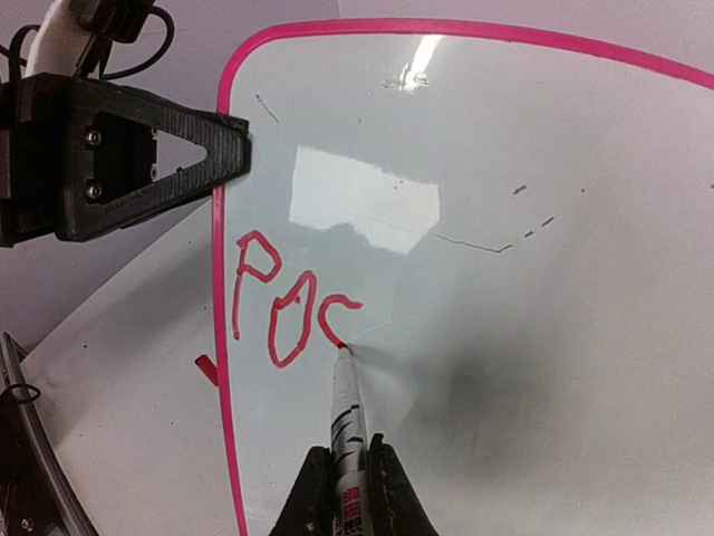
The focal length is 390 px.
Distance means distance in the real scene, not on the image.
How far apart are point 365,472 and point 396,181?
0.089 m

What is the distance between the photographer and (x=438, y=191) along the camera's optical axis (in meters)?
0.122

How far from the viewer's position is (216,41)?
47.8 centimetres

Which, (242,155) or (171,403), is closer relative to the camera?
(242,155)

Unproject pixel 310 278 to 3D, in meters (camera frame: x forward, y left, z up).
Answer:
(0.143, 0.014, -0.004)

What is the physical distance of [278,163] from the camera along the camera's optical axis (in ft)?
0.446

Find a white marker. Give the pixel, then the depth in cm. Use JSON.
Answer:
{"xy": [348, 408], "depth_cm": 10.8}

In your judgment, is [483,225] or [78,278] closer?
[483,225]

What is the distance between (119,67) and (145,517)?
0.505 metres

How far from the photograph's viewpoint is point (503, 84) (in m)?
0.107

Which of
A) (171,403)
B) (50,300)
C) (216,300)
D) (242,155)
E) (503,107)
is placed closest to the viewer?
(503,107)

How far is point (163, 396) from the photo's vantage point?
1.098 feet

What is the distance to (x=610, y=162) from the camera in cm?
10.2

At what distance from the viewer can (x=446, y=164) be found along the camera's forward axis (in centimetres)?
11.9

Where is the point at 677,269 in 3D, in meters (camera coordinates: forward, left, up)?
(0.101, -0.116, -0.001)

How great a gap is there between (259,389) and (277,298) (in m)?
0.045

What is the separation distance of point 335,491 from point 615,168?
12.4 cm

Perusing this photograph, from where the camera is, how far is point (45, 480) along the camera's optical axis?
0.257 metres
